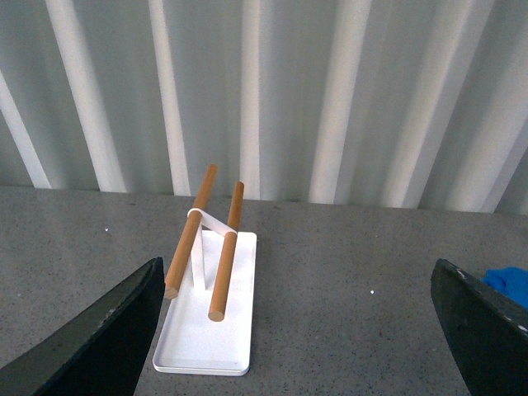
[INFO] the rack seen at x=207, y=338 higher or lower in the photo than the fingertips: lower
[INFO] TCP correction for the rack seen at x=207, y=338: left: 7.7 centimeters; down: 27.6 centimeters
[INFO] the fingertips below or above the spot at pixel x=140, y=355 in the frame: above
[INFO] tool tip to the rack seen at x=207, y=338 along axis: 18.8 centimeters
